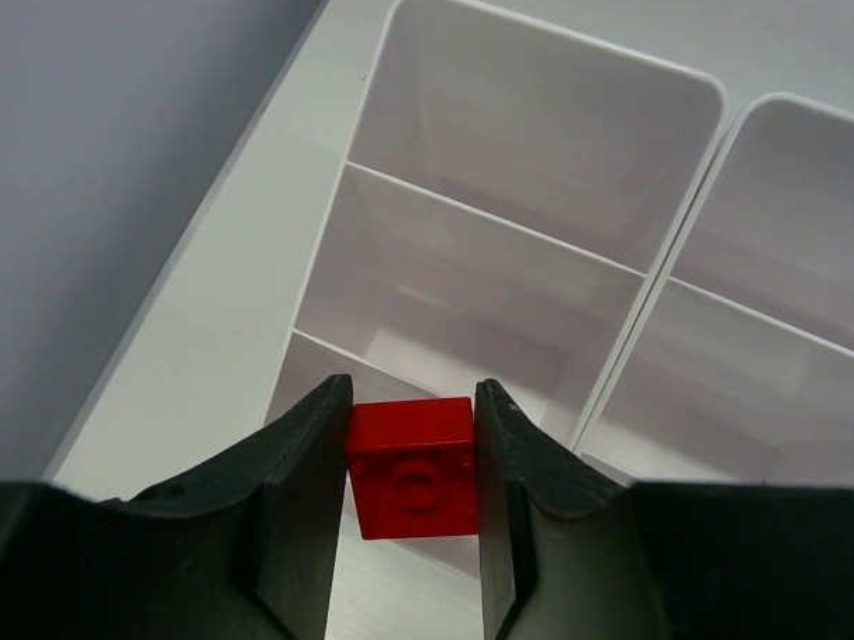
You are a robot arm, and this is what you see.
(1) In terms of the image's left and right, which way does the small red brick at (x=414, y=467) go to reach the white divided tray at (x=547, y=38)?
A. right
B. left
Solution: A
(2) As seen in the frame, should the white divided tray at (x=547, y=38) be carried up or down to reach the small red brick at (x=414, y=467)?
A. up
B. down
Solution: B
